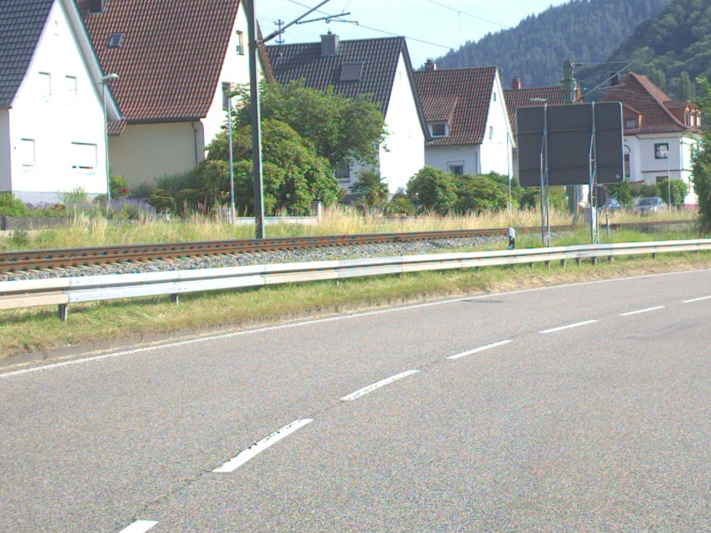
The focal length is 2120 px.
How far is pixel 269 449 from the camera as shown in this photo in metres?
14.3

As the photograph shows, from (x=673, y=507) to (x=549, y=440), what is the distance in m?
3.75

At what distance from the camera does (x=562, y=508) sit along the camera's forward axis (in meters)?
11.6

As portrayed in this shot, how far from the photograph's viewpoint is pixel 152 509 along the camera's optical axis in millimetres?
11371

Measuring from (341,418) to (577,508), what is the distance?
17.1 feet

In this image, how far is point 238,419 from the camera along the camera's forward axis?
53.9 feet

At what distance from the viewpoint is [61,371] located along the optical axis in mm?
21012

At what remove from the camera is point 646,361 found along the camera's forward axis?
23834 mm

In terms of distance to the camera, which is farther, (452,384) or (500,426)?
(452,384)

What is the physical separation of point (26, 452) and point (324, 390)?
5.70 metres

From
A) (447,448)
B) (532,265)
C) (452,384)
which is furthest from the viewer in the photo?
(532,265)

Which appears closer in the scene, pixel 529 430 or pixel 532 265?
pixel 529 430

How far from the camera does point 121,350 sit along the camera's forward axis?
24.2 m

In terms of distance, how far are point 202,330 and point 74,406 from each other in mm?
10873

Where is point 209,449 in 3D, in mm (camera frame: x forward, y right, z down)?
(14271, -976, 1214)

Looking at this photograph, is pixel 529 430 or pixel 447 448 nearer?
pixel 447 448

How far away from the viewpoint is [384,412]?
1738 centimetres

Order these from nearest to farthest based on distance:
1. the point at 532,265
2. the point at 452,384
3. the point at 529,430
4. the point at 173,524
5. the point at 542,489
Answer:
the point at 173,524 → the point at 542,489 → the point at 529,430 → the point at 452,384 → the point at 532,265

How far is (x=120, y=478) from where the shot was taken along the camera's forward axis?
12.7 meters

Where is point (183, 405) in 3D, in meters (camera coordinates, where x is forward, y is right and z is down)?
(17.57, -1.42, 1.14)

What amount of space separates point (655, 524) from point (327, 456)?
10.9ft

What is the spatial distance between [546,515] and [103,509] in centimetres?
234

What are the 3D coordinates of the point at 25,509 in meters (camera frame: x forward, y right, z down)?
(11.15, -1.72, 1.26)
